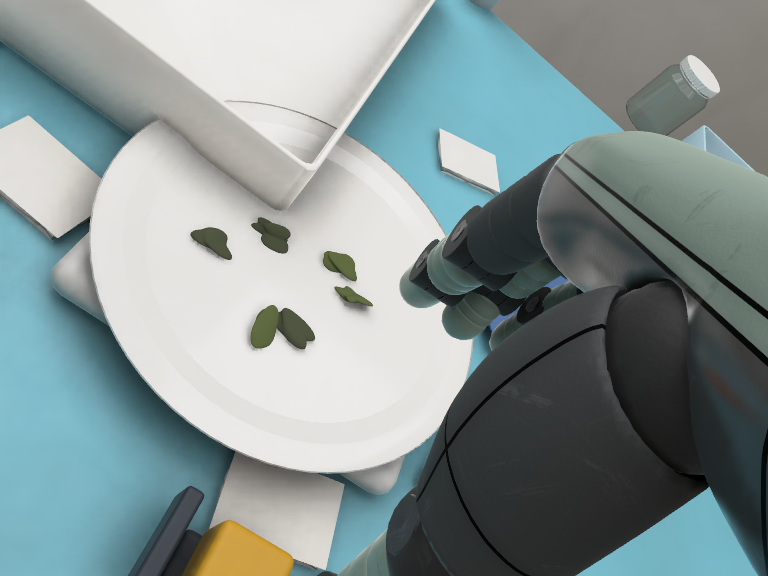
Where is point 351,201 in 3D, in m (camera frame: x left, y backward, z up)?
(0.029, -0.559, 0.077)

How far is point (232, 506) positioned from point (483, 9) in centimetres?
82.7

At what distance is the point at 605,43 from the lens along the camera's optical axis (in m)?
2.362

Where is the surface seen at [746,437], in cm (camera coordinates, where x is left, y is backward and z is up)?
(-4.0, -7.0, -1.7)

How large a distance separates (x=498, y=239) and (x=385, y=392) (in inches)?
12.65

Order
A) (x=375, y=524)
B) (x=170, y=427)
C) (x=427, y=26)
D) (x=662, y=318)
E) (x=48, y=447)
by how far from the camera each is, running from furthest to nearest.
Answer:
(x=427, y=26) > (x=375, y=524) > (x=170, y=427) > (x=48, y=447) > (x=662, y=318)

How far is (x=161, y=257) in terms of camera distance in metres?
0.432

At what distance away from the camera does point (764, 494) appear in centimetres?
6.8

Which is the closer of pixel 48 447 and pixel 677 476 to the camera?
pixel 677 476

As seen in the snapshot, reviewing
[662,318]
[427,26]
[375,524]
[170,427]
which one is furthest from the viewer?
[427,26]

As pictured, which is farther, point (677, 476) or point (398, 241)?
point (398, 241)

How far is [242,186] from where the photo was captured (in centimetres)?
49.9

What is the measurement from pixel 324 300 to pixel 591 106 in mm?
707

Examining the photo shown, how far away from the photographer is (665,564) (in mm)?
611

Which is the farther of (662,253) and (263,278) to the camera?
(263,278)

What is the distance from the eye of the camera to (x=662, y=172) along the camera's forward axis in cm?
10.7

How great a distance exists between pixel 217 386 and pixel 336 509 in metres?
0.123

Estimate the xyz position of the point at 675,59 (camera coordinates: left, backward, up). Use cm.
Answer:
(-107.4, -232.2, 84.2)

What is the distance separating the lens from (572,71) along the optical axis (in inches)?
97.38

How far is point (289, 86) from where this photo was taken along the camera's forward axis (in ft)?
2.061

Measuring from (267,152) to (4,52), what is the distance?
216 millimetres

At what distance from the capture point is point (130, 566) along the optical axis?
36.6 cm

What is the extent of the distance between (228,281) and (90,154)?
0.149 metres
